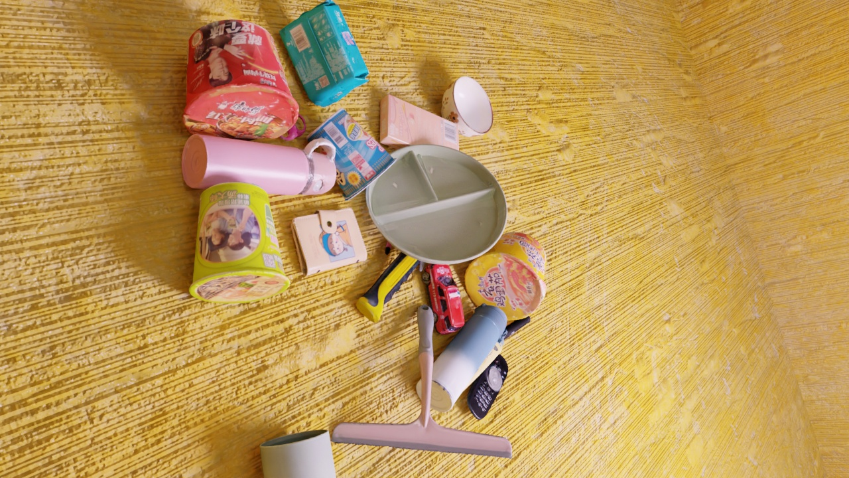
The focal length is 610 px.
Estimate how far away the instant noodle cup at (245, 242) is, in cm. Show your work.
Edge pixels: (239, 182), (239, 303)
Physical size across the line of sight ≈ 14.3 cm
Size in the image = 303 − 182 = 121 px
Depth = focal length × physical size / size in the image = 610 × 14.3 / 121 = 72.1 cm
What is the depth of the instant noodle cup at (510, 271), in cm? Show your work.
Edge pixels: (509, 232), (509, 320)
Physical size across the line of sight ≈ 15.8 cm
Size in the image = 320 − 232 = 88 px
Depth = focal length × physical size / size in the image = 610 × 15.8 / 88 = 109.5 cm
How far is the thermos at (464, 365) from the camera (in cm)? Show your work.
Edge pixels: (505, 315), (430, 407)
Physical size across the line of sight ≈ 19.5 cm
Size in the image = √((505 − 430)² + (407 − 315)²) = 119 px
Depth = focal length × physical size / size in the image = 610 × 19.5 / 119 = 100.0 cm
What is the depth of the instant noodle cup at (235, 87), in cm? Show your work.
Edge pixels: (240, 19), (240, 139)
Physical size across the line of sight ≈ 14.9 cm
Size in the image = 139 − 19 = 120 px
Depth = focal length × physical size / size in the image = 610 × 14.9 / 120 = 75.7 cm
